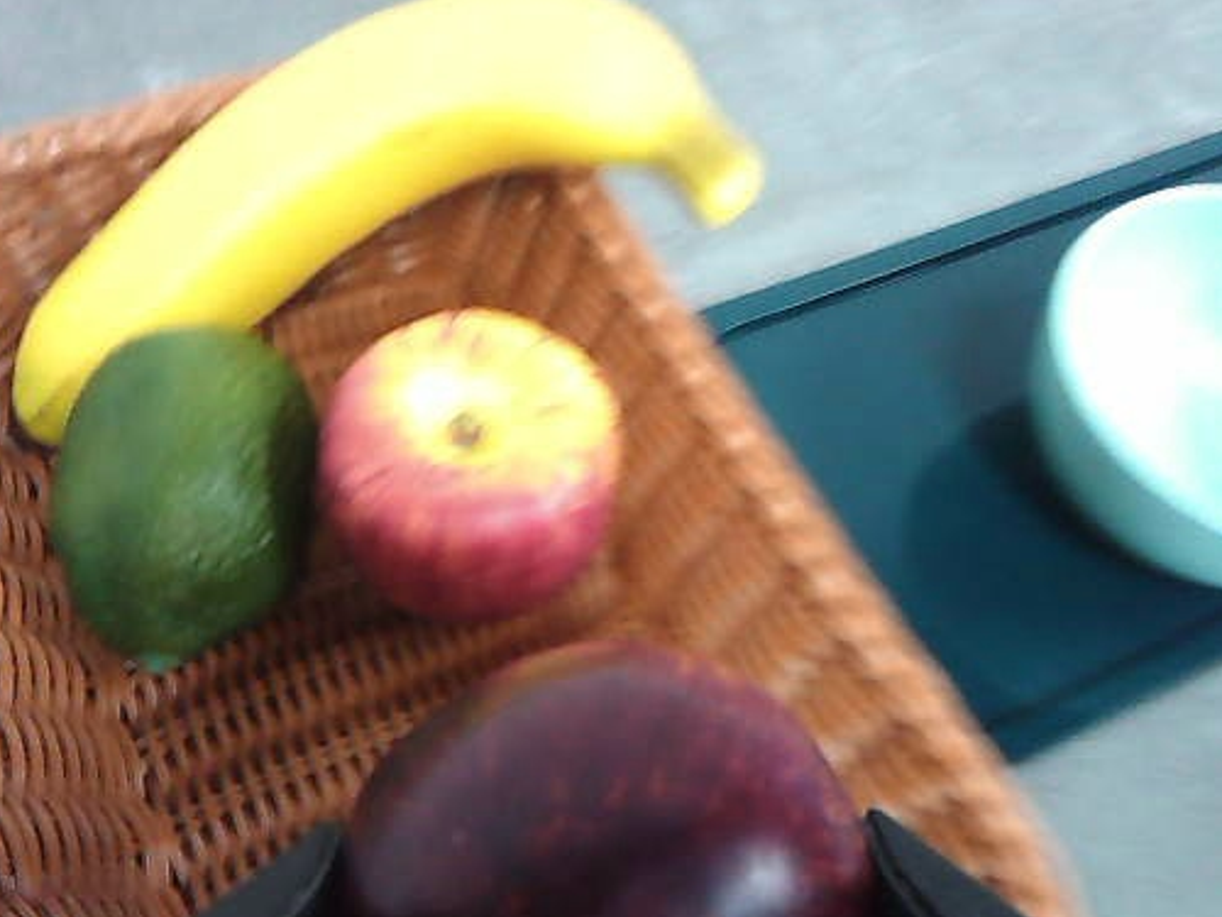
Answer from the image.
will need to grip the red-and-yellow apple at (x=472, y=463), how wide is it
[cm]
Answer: 7
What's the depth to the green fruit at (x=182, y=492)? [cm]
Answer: 24
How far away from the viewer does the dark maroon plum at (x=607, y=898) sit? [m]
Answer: 0.10
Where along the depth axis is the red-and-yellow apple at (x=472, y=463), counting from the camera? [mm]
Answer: 239
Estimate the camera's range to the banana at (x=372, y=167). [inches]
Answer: 10
